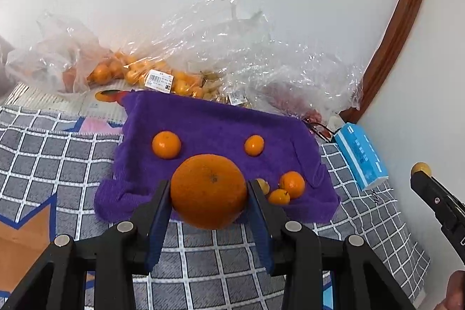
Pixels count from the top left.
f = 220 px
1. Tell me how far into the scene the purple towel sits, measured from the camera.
384 mm
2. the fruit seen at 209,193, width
38 mm
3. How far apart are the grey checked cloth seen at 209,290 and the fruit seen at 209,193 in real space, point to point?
172 mm
